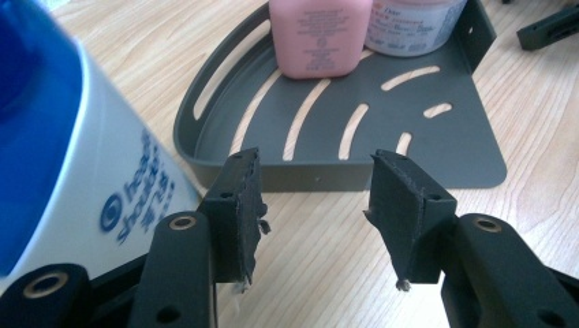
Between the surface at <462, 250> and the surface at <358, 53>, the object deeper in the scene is the surface at <358, 53>.
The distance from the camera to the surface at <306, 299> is 17.3 cm.
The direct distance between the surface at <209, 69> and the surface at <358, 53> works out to 11.3 cm.
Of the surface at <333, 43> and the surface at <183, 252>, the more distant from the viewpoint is the surface at <333, 43>.
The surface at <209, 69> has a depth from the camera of 21.8 cm.
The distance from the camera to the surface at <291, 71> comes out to 23.9 cm.
